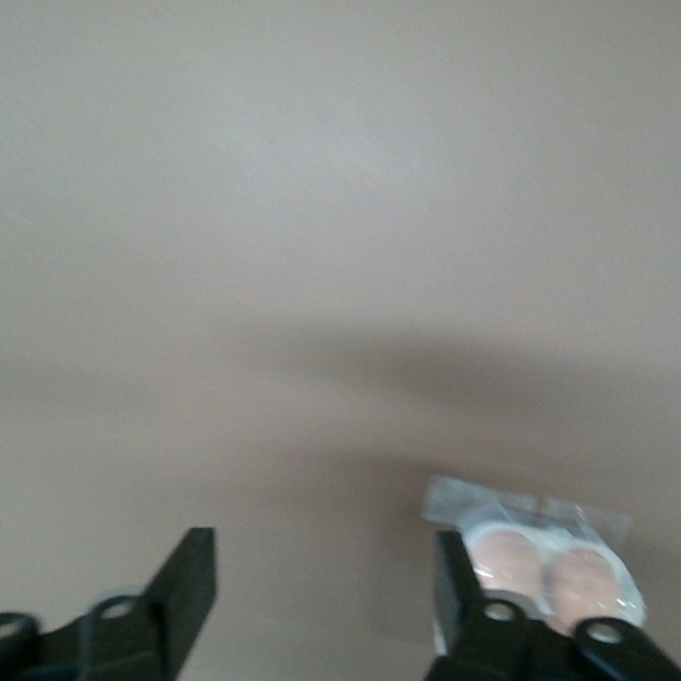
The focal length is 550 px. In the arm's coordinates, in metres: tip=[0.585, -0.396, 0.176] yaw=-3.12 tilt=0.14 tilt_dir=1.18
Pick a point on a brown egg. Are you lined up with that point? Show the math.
Brown egg: at (583, 585)
Spot straight below the gripper: (359, 382)
Gap right in the picture: about 0.129 m
Gap up in the picture: about -0.103 m
Picture right, in the arm's axes = (cos(yaw), sin(yaw)) = (cos(-3.12), sin(-3.12)) = (-1.000, -0.022)
Picture up, in the arm's axes = (-sin(yaw), cos(yaw)) = (0.022, -1.000)
Move = gap right * picture right + gap up * picture up = 0.129 * (-1.000, -0.022) + (-0.103) * (0.022, -1.000) = (-0.131, 0.100) m
New position = tip + move = (0.585, -0.396) + (-0.131, 0.100) = (0.454, -0.296) m
Length of the move = sqrt((-0.131)^2 + 0.100^2) = 0.165 m
Lined up (within 0.02 m)? 0.165 >= 0.02, so no
